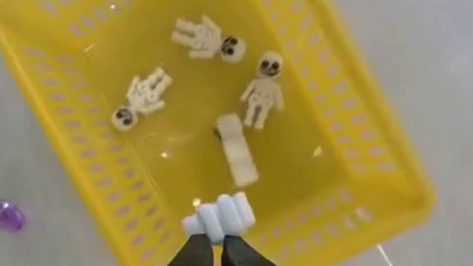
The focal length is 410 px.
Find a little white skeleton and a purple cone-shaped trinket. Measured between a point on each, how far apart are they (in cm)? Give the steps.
Little white skeleton: at (264, 91), depth: about 18.9 cm
Purple cone-shaped trinket: at (4, 217), depth: about 22.3 cm
Gap in the image plane: about 14.7 cm
Depth gap = 22.3 - 18.9 = 3.4 cm
Distance = sqrt(gap in the image plane^2 + depth gap^2) = sqrt(14.7^2 + 3.4^2) = 15.1 cm
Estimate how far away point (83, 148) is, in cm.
16.9
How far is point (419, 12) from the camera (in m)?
0.188
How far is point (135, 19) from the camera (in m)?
0.197
